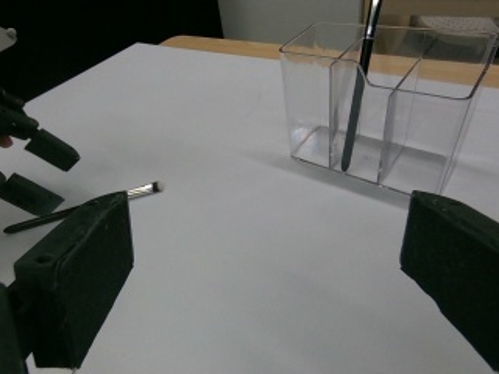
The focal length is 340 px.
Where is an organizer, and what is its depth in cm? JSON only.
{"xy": [389, 161], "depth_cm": 24.7}
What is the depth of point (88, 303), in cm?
7.1
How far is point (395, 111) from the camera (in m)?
0.22
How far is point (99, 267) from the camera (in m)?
0.08
